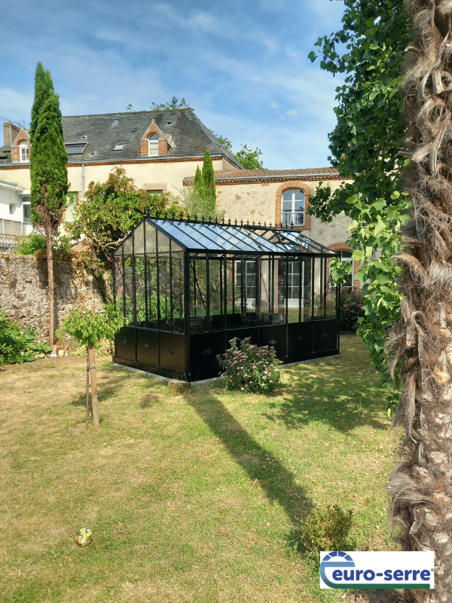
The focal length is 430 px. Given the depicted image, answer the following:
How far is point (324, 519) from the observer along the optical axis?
3.63 m

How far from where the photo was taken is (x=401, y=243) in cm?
220

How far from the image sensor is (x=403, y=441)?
7.52 ft

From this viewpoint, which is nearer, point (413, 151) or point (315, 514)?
point (413, 151)

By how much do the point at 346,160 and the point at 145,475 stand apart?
4.95m

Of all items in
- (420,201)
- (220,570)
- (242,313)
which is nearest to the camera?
(420,201)

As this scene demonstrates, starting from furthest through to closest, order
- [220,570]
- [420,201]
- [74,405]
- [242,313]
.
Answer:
[242,313] → [74,405] → [220,570] → [420,201]

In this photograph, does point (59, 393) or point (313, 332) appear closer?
point (59, 393)

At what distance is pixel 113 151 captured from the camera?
83.9 feet

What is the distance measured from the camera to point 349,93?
5.97 meters

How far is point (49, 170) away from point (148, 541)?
11.0 meters

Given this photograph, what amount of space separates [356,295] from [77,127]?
21200 mm

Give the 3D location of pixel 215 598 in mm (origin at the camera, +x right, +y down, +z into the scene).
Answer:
(-77, 2252, 3297)

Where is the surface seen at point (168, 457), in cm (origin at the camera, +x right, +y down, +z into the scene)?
(-77, 210, 583)

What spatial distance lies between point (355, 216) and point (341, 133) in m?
2.38

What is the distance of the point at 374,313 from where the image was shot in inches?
146

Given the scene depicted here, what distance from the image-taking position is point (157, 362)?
10258 mm

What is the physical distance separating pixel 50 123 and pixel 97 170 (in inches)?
508

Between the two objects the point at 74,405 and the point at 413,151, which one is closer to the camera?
the point at 413,151

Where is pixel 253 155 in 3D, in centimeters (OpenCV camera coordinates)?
(252, -1336, 3978)

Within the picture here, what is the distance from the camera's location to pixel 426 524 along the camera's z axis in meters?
2.12

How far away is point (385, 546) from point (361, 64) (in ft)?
18.0

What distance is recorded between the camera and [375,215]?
11.0 ft
